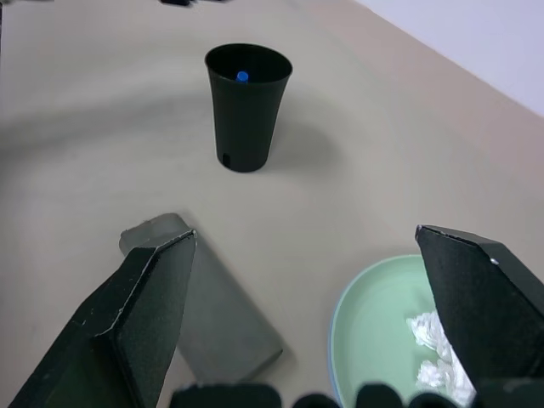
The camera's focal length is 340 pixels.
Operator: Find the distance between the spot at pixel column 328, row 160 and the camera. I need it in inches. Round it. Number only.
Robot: 15
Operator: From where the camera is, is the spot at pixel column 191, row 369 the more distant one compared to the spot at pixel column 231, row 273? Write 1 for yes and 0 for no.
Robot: 0
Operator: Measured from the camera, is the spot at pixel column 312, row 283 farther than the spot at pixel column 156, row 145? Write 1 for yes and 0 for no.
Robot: 0
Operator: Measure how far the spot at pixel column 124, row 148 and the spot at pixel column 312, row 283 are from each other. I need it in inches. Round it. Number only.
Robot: 10
